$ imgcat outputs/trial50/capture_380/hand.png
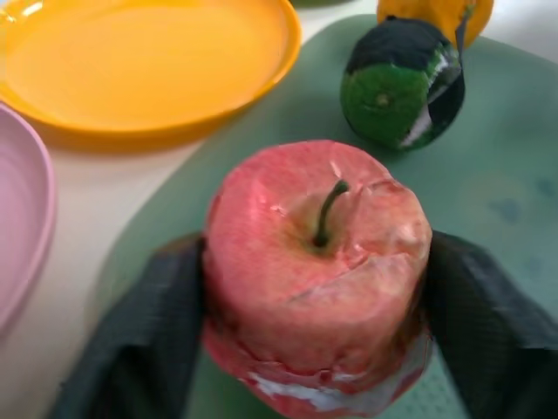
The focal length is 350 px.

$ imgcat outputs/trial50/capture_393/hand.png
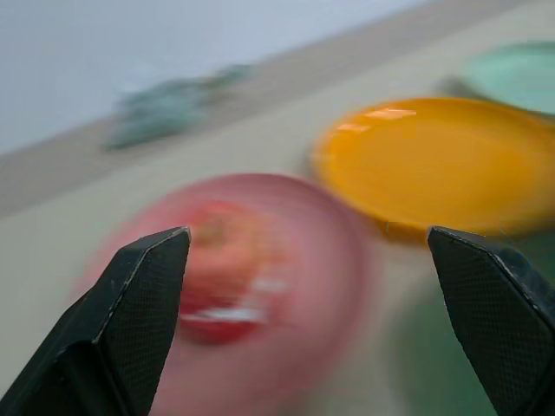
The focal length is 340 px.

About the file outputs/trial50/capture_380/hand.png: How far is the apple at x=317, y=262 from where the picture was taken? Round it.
0.08 m.
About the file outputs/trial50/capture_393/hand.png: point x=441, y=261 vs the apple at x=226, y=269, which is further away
The apple at x=226, y=269.
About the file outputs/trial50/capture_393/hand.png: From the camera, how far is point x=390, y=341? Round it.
0.19 m.
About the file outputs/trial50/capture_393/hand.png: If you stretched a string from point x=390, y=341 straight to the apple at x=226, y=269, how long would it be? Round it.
0.11 m.
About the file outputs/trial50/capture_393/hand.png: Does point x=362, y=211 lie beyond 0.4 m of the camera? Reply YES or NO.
NO.
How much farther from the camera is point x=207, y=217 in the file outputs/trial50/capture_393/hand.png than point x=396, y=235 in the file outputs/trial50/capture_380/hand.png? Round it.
0.19 m.
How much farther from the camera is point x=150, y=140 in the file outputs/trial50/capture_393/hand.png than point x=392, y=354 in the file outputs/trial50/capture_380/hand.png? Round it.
0.36 m.
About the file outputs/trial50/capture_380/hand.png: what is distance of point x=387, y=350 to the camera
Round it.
0.08 m.
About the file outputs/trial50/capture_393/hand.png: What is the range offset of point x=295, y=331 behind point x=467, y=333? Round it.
0.12 m.
